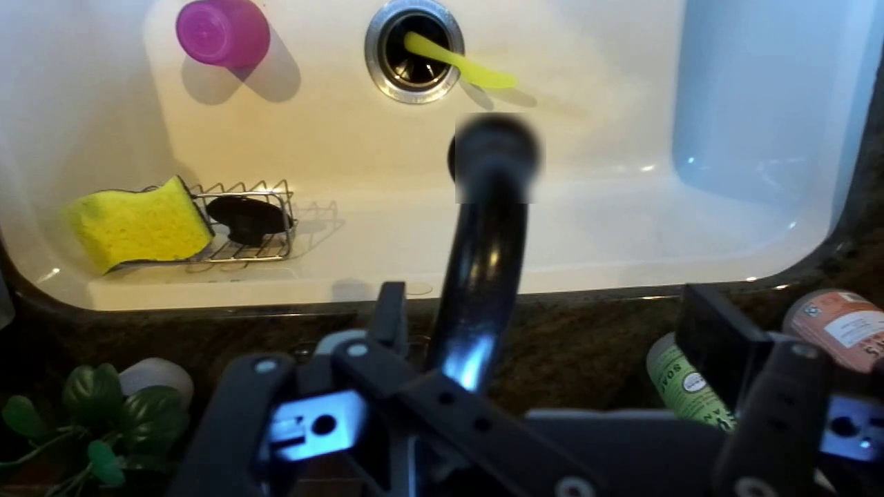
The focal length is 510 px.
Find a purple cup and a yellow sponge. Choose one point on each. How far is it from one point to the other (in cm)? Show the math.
Purple cup: pixel (222, 32), depth ≈ 48.3 cm
Yellow sponge: pixel (141, 223), depth ≈ 47.8 cm
Offset in the image plane ≈ 19.8 cm
Depth offset = 48.3 − 47.8 = 0.5 cm
Straight-line distance = √(offset in the image plane² + depth offset²) = √(19.8² + 0.5²) = 19.8 cm
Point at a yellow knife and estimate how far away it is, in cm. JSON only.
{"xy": [476, 67], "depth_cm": 56.2}
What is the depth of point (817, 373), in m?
0.11
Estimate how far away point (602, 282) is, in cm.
45.4
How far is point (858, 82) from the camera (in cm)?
38.6
